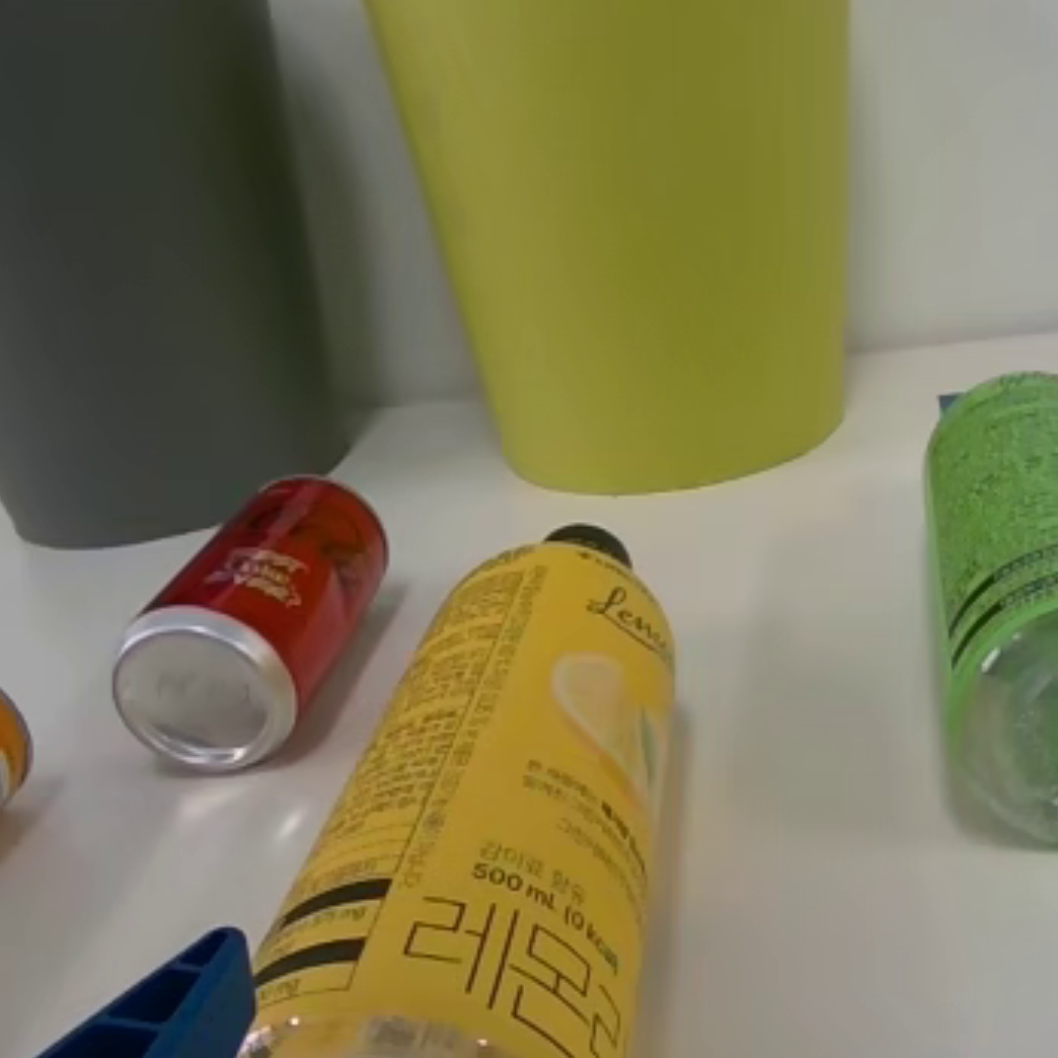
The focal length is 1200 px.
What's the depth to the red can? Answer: The red can is at a depth of 32.8 centimeters.
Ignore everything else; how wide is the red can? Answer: Edge to edge, the red can spans 5.1 centimeters.
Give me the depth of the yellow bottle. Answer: In camera coordinates, the yellow bottle has a depth of 18.6 centimeters.
